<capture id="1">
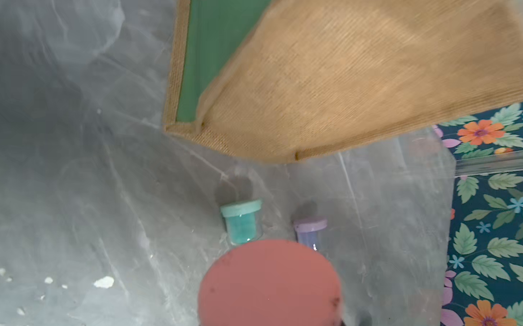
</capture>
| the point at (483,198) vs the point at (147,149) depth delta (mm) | 353 |
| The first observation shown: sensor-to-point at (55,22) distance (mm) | 218 |
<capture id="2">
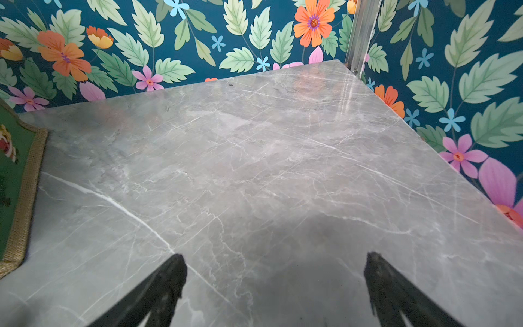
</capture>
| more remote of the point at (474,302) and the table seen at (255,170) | table seen at (255,170) |
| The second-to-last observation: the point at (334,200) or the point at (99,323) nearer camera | point at (99,323) |
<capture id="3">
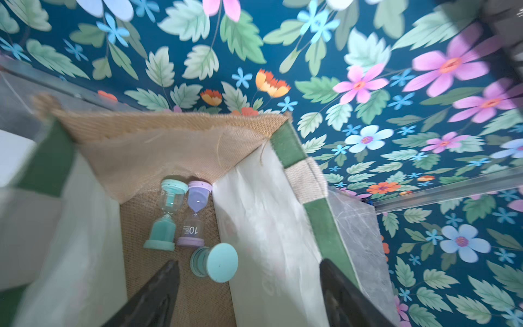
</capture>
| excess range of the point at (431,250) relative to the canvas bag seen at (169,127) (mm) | 394 |
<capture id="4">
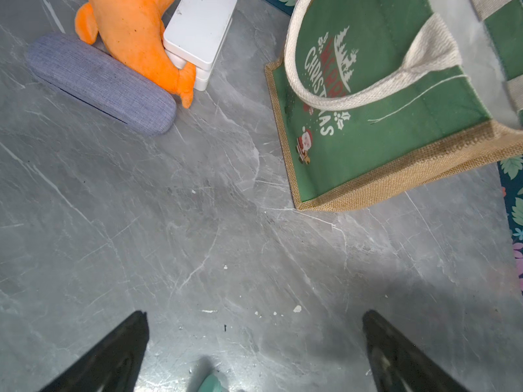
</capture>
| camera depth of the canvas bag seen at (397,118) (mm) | 197 |
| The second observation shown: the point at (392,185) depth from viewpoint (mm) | 214 |
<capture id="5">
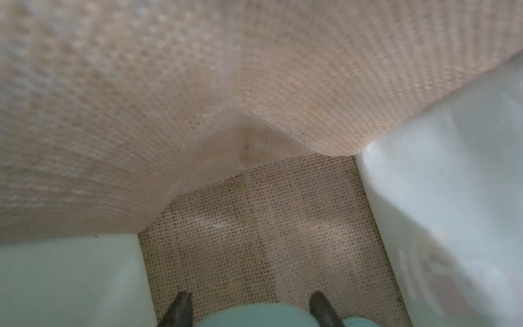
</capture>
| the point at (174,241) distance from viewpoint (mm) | 169 |
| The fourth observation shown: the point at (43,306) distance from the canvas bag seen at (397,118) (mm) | 377 |
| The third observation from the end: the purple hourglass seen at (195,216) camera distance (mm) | 308 |
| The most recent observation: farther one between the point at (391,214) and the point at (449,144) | point at (391,214) |
